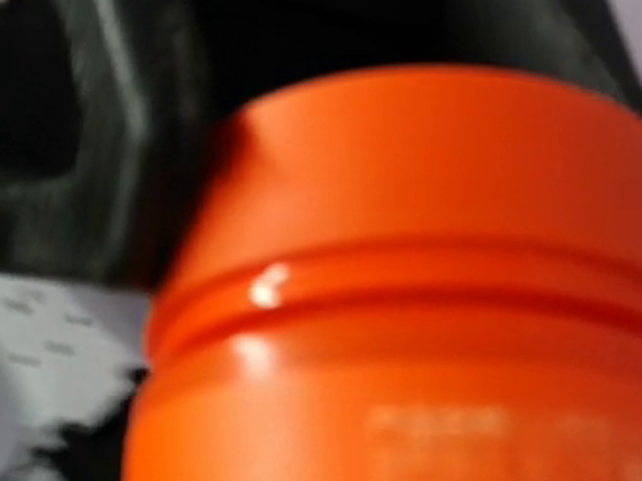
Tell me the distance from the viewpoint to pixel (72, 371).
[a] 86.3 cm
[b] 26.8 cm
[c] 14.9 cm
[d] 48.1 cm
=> d
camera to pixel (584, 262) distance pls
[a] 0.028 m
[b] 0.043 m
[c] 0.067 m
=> c
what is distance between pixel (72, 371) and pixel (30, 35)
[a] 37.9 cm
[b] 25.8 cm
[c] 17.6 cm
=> a
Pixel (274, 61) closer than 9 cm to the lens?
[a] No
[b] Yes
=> a
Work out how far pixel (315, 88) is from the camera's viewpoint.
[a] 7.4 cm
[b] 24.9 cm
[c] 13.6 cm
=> a
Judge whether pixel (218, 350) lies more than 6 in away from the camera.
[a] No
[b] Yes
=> a
